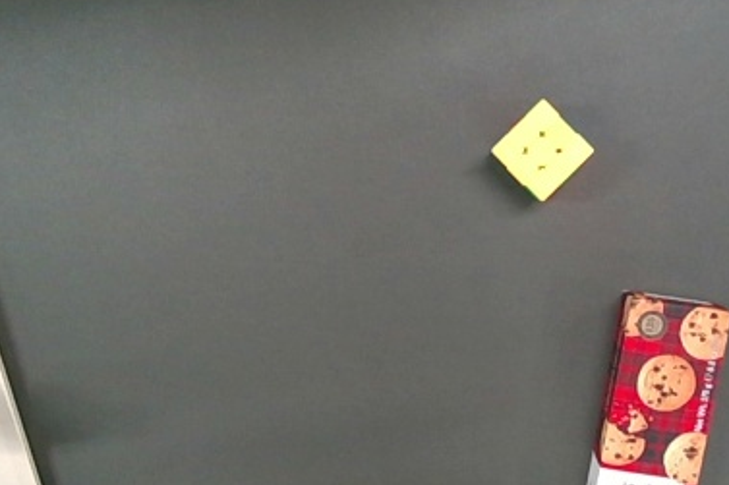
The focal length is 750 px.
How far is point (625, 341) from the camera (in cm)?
60.3
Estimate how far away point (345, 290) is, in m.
0.638
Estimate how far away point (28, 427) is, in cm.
65.5
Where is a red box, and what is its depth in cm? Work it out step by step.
Pixel: (660, 408)
Opposite edges: (601, 427), (705, 447)
Size in pixels = sqrt((705 - 601)^2 + (447 - 427)^2) = 106 px
True size: about 8.8 cm
Distance from the camera = focal length * true size / size in pixels = 750 * 8.8 / 106 = 62.3 cm
